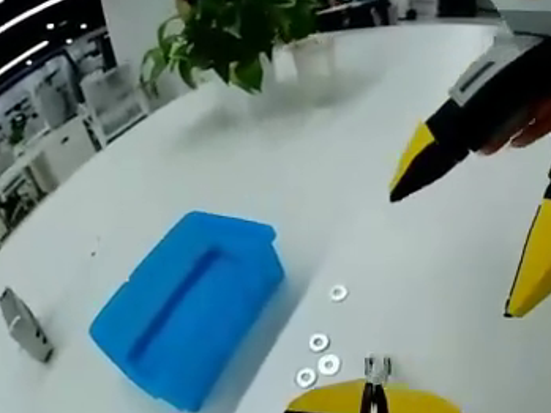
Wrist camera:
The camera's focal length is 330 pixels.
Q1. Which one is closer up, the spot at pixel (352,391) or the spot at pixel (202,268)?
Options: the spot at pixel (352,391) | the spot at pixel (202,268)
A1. the spot at pixel (352,391)

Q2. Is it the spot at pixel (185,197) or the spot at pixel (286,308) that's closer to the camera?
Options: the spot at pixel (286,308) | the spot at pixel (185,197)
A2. the spot at pixel (286,308)

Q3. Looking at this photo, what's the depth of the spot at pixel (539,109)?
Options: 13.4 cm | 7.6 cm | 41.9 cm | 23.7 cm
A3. 13.4 cm

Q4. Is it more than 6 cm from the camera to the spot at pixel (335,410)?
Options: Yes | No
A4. Yes

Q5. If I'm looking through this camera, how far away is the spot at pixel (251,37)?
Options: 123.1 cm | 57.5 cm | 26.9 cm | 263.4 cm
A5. 57.5 cm

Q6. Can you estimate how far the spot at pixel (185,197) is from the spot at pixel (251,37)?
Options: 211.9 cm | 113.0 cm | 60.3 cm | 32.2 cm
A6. 32.2 cm

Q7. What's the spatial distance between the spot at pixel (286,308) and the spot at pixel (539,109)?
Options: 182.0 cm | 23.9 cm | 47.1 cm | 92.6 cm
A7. 23.9 cm

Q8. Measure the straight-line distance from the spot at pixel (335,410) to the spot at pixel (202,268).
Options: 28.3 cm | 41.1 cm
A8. 28.3 cm

